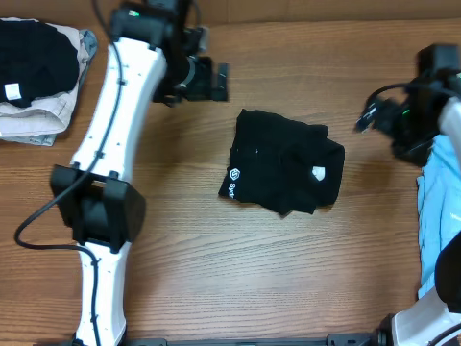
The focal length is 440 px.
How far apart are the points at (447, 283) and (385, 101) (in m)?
0.356
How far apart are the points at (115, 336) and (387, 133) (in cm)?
54.4
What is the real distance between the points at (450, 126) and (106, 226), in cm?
45.8
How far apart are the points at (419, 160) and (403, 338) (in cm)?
29.7
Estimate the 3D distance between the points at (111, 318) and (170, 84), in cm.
36.7
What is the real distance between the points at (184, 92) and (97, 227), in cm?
27.6
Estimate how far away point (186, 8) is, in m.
0.654
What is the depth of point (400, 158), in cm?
82.0
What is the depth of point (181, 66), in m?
0.672
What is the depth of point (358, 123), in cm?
75.7
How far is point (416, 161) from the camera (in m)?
0.758
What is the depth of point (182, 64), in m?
0.673
